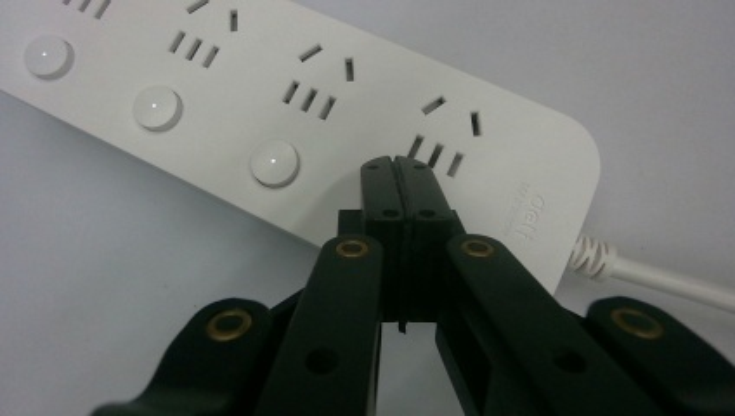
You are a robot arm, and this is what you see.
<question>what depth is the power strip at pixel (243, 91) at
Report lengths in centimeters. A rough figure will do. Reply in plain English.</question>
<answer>Relative to the camera, the power strip at pixel (243, 91) sits at a depth of 12 cm.</answer>
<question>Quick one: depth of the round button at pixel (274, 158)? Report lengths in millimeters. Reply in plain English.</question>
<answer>Seen from the camera, the round button at pixel (274, 158) lies at a depth of 112 mm.</answer>
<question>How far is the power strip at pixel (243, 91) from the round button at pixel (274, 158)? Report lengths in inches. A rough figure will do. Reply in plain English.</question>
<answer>The Euclidean distance from the power strip at pixel (243, 91) to the round button at pixel (274, 158) measures 1 in.</answer>
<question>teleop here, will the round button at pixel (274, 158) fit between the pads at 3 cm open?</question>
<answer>Yes</answer>
